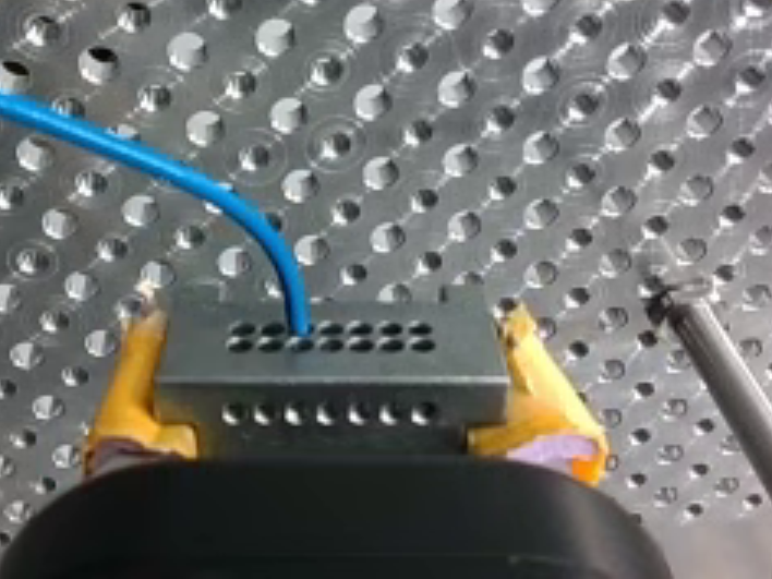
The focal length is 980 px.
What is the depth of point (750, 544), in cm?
34.0
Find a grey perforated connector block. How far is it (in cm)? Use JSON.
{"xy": [374, 387], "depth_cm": 11.3}
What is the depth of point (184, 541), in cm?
7.8
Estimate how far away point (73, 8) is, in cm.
21.3
